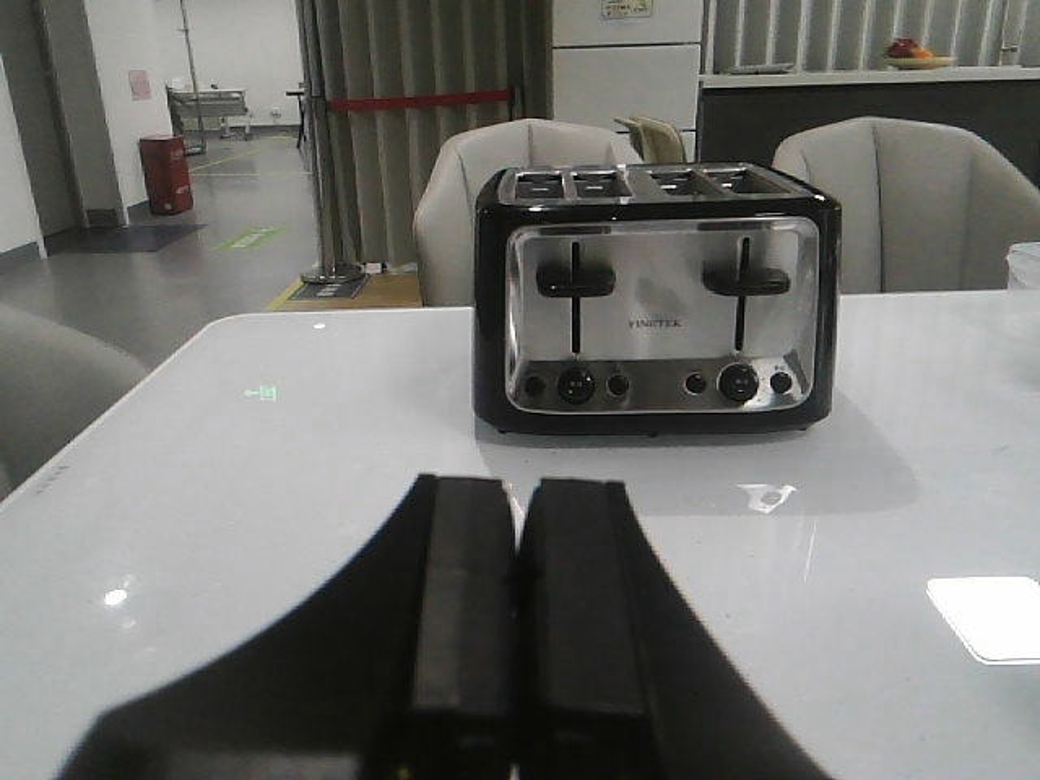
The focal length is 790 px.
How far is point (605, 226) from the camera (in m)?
0.540
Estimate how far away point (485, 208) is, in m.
0.557
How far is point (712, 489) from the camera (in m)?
0.526
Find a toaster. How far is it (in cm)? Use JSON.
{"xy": [655, 299], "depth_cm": 55.7}
